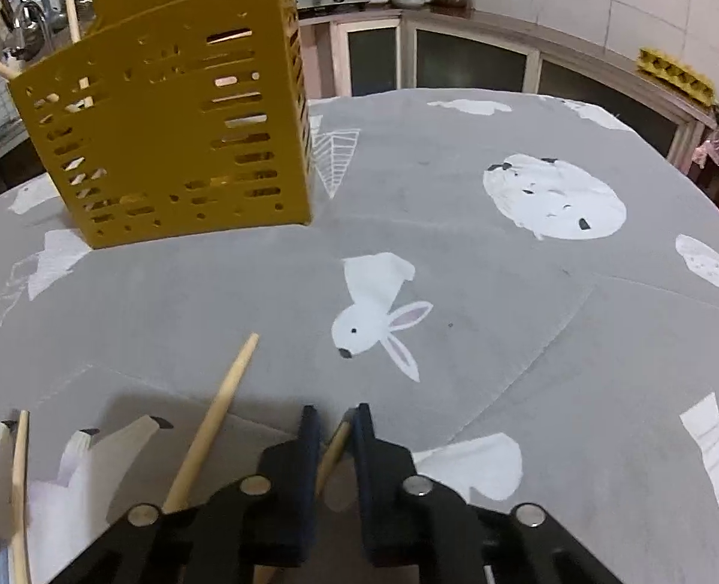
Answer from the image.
1. How far apart, point to point, are the point at 159,221 and the point at 401,36? [m]
1.370
2. Along the camera's depth axis, how much farther is the point at 401,36 than the point at 103,234? [m]
0.964
3. Is it the case that the point at 556,383 is closer to the camera than the point at 278,574?
No
4. Tell which is farther away: the point at 499,66 or the point at 159,221.
point at 499,66
